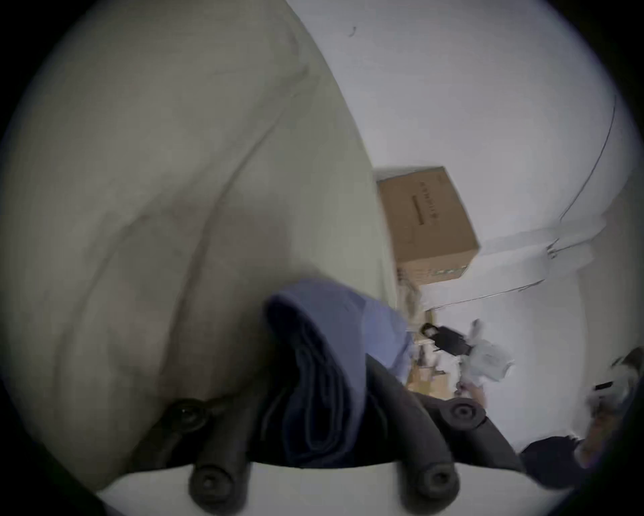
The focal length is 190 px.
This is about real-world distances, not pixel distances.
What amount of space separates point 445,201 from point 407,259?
0.43 meters

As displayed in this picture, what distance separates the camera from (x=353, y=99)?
66.2 cm

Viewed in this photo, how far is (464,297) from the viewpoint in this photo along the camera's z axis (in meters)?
2.69

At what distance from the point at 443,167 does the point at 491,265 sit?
2.33m

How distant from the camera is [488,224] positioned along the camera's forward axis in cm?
146.5

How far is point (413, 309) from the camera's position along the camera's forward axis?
0.85 meters

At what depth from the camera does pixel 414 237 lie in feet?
3.06

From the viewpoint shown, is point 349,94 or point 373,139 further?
point 373,139

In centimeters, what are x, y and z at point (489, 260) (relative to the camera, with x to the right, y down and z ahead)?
(241.3, 2.6, 207.3)

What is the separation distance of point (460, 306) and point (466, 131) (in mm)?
3044

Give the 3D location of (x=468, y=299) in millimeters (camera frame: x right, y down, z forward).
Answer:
(2536, 710, 2651)

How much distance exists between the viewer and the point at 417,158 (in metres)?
0.96

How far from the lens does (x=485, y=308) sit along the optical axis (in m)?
2.46

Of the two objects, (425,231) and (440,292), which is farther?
(440,292)

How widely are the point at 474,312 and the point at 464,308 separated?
0.707ft

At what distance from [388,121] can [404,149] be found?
22.3 cm

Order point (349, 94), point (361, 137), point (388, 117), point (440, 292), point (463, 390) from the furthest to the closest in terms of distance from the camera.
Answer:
point (440, 292), point (361, 137), point (388, 117), point (349, 94), point (463, 390)

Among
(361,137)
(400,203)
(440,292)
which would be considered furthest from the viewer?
(440,292)

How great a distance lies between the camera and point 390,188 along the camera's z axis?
1.11m

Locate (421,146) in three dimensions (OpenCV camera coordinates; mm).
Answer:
(566, -642, 879)

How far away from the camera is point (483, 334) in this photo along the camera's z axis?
0.904ft

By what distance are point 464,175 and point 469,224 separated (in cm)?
48.8

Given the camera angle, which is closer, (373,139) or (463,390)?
(463,390)
